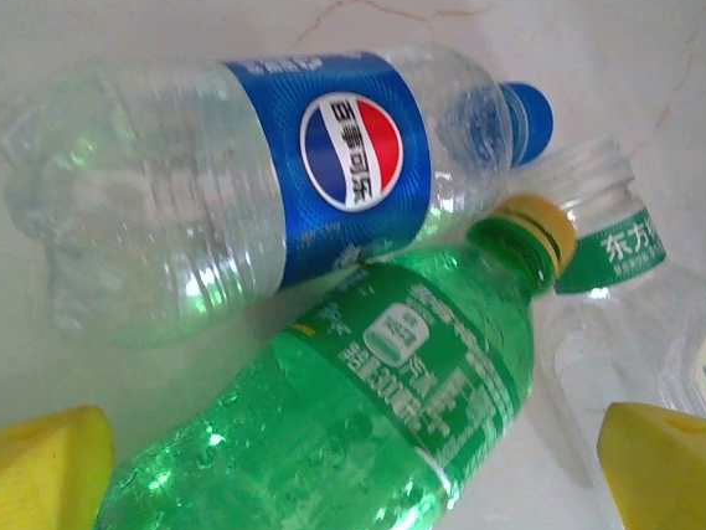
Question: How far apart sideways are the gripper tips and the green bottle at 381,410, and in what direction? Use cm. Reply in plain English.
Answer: My estimate is 0.6 cm right.

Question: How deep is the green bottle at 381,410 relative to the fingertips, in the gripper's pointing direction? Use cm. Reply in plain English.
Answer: Around 0.6 cm to go.

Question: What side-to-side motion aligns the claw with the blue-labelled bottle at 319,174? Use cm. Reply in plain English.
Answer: I'd say 0.7 cm left.

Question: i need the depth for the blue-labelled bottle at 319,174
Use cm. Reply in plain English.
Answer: It's roughly 10.3 cm from the lens.

